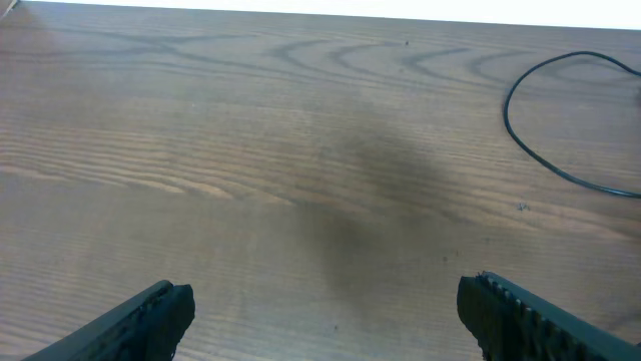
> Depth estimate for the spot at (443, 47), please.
The spot at (443, 47) sits about 49.5 cm away.
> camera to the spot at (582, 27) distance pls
I'd say 50.6 cm.
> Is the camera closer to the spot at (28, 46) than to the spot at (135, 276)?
no
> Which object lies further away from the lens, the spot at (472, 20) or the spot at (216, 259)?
That's the spot at (472, 20).
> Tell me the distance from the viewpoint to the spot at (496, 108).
43.5 cm.
